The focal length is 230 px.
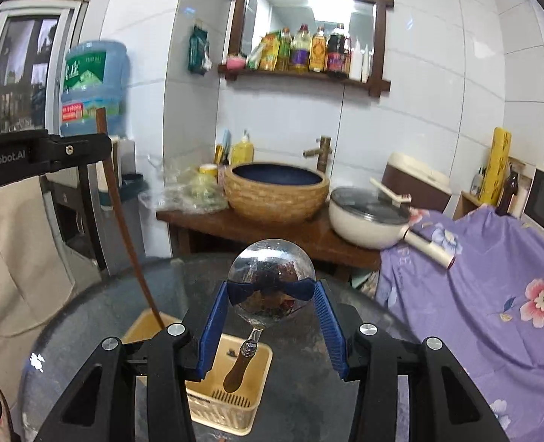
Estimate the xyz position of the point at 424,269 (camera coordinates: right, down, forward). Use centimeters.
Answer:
(45.8, 14.4, 57.9)

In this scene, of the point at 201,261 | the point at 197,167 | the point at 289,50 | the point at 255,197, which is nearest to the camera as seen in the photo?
the point at 201,261

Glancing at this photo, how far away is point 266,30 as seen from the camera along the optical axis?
84.2 cm

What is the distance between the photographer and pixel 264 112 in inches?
39.70

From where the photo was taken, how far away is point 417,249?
0.61 meters

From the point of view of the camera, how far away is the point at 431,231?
1.973ft

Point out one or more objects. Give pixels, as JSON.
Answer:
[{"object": "wooden handle", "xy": [240, 370]}, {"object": "cream-yellow slotted plastic utensil caddy", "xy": [229, 393]}]

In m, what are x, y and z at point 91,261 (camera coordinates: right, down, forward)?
(-0.708, 0.158, 0.703)

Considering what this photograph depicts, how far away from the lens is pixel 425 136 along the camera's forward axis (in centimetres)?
84.9

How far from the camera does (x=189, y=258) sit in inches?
22.42

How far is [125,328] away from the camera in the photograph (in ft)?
1.11

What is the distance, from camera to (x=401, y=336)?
0.39 meters

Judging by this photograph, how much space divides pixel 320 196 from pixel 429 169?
0.46 meters

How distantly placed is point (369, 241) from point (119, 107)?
1.03 m

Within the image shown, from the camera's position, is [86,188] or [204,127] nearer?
[86,188]

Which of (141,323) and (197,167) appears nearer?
(141,323)

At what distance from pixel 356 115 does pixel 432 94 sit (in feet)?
1.34

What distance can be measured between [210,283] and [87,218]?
551 millimetres
